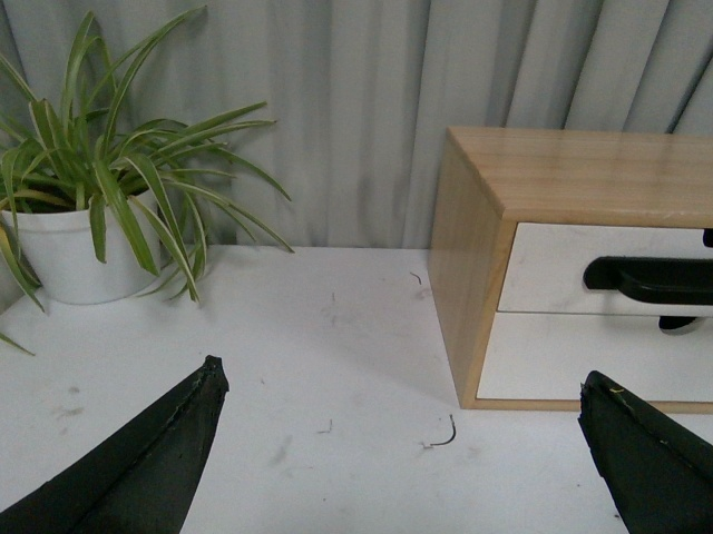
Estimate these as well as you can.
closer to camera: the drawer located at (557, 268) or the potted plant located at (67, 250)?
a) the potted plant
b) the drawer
b

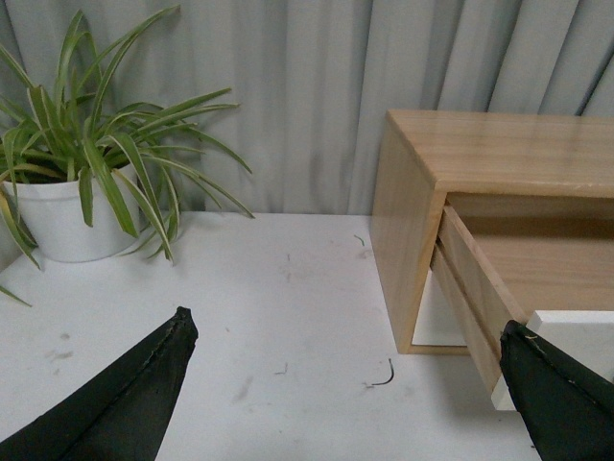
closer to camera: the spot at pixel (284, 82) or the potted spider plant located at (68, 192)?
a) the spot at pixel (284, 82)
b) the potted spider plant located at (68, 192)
b

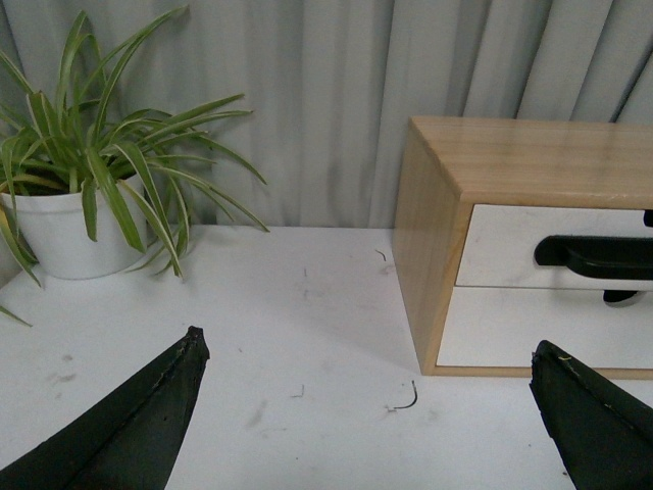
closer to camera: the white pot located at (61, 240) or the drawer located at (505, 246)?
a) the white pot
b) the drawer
b

